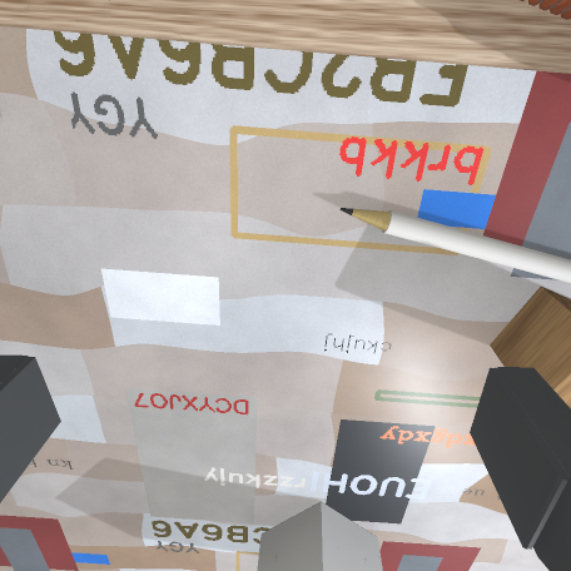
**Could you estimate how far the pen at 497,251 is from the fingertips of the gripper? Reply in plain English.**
From the end effector fingertips to the pen at 497,251 it is 102 millimeters.

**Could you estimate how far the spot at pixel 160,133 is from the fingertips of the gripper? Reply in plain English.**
From the end effector fingertips to the spot at pixel 160,133 it is 95 millimeters.

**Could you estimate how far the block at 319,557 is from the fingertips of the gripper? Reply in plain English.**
From the end effector fingertips to the block at 319,557 it is 176 millimeters.

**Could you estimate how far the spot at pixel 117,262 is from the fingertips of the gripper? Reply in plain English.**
From the end effector fingertips to the spot at pixel 117,262 it is 99 millimeters.

